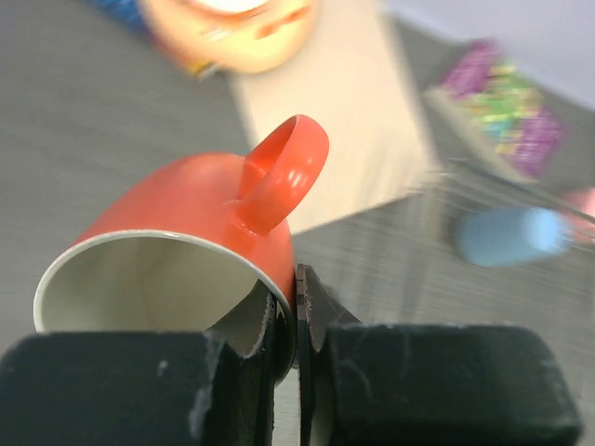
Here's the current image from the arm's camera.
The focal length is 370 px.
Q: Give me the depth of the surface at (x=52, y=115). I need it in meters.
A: about 0.405 m
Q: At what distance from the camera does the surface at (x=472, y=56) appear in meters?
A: about 0.537 m
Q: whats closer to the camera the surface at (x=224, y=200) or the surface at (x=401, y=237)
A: the surface at (x=224, y=200)
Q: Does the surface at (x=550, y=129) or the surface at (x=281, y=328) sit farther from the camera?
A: the surface at (x=550, y=129)
